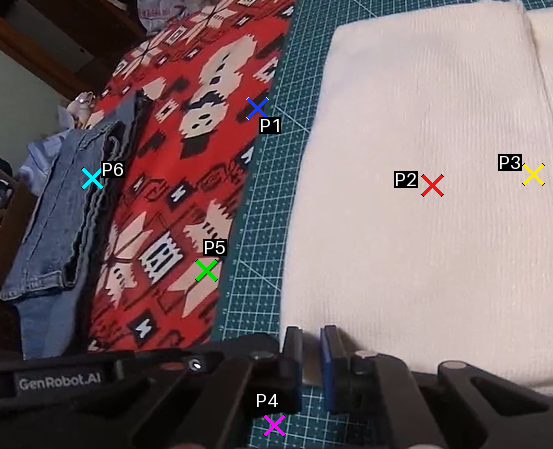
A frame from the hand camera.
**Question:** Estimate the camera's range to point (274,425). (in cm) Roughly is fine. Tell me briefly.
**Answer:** 18cm, roughly.

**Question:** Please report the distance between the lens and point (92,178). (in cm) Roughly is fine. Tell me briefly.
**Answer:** About 36cm from the camera.

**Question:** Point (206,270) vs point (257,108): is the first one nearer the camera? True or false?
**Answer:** true

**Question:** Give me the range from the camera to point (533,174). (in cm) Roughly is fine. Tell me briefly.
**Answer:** 14cm.

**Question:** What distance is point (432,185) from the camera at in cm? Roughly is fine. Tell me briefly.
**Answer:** Close to 16cm.

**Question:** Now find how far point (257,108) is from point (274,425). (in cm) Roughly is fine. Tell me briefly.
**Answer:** Estimated: 23cm.

